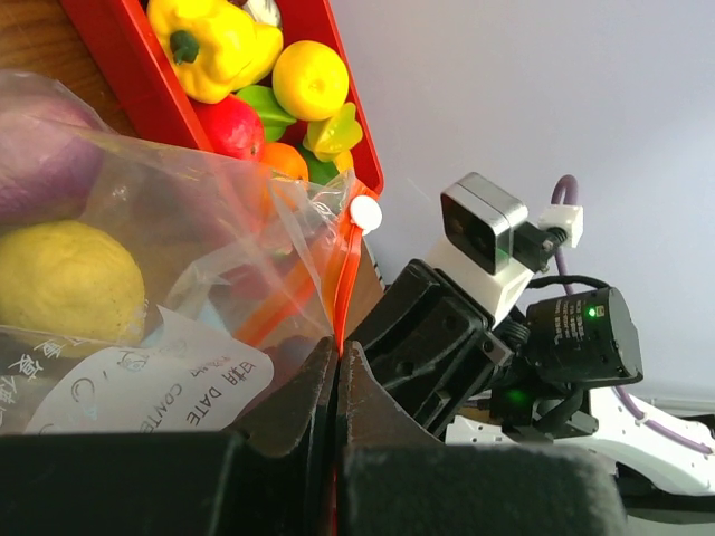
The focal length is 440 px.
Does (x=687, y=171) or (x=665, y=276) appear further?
(x=665, y=276)

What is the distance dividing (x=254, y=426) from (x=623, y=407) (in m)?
0.401

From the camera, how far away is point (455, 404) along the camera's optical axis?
24.6 centimetres

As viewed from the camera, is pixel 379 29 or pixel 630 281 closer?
pixel 379 29

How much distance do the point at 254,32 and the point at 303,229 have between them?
237 mm

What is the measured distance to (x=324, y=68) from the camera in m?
0.425

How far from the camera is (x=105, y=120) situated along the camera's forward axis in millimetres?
335

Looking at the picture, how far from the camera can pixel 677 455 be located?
391 mm

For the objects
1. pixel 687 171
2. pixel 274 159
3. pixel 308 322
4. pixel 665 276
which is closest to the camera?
pixel 308 322

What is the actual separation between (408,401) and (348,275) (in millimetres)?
128

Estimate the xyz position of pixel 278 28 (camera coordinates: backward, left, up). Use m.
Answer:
(-0.475, 0.095, 0.268)

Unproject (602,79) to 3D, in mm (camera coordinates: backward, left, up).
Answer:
(-531, -293, 236)

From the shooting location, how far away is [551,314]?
284 mm

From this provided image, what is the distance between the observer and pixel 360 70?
2.013ft

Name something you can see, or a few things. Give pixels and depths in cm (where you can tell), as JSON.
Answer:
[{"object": "red tray", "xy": [140, 78], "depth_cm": 31.5}, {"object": "zip-top bag", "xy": [156, 212]}]

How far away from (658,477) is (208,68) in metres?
0.534

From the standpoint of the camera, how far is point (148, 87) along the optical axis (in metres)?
0.316

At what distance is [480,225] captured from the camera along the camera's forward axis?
21.7cm
